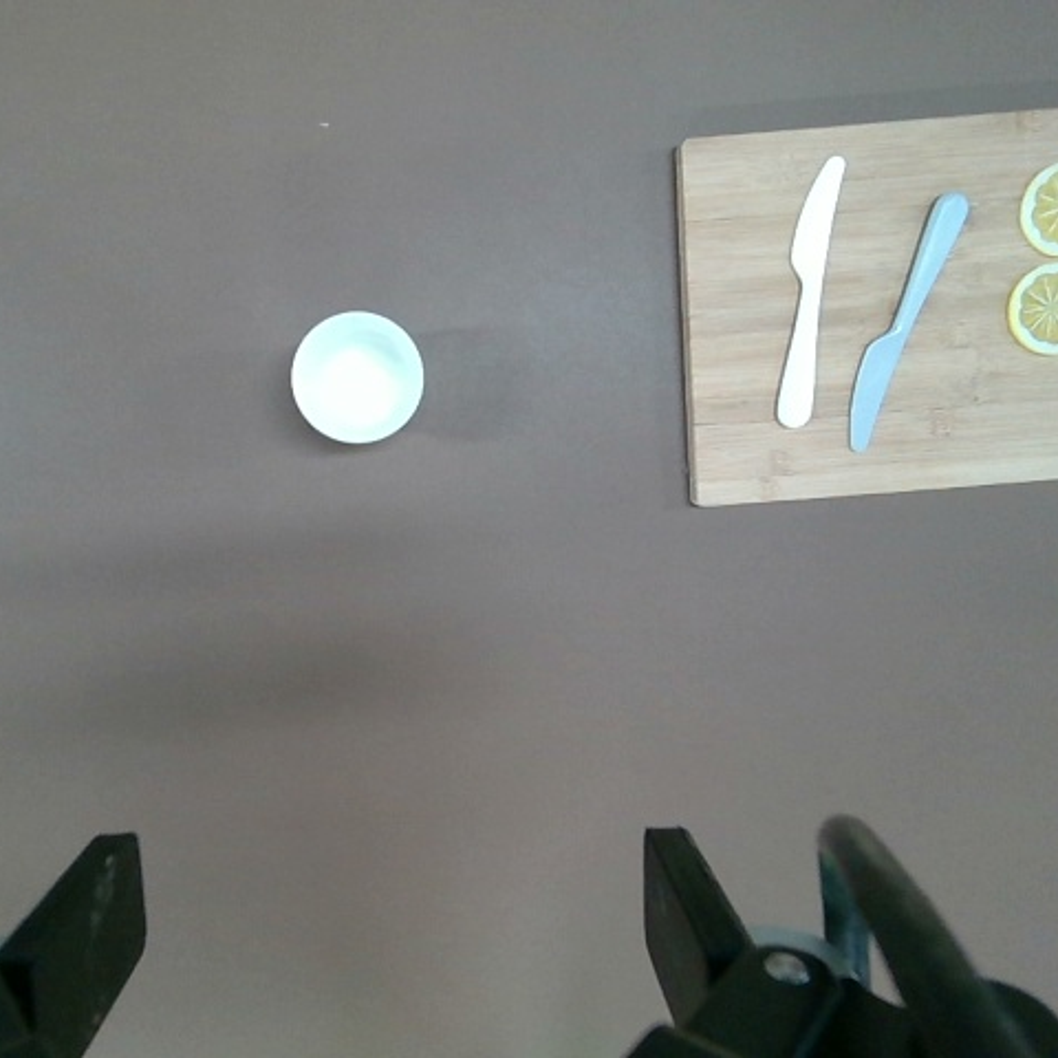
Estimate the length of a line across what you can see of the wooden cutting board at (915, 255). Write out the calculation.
Physical size: about 23.8 cm
Opposite edges: (905, 123), (934, 488)
Size in the image = sqrt((934 - 905)^2 + (488 - 123)^2) = 366 px
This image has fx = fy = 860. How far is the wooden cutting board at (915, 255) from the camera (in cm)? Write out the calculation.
Depth = focal length * physical size / size in the image = 860 * 23.8 / 366 = 55.9 cm
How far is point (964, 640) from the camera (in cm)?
60.1
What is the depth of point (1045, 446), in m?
0.572
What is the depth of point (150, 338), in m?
0.574
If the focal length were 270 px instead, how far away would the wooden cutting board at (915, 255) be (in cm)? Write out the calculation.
Depth = focal length * physical size / size in the image = 270 * 23.8 / 366 = 17.6 cm
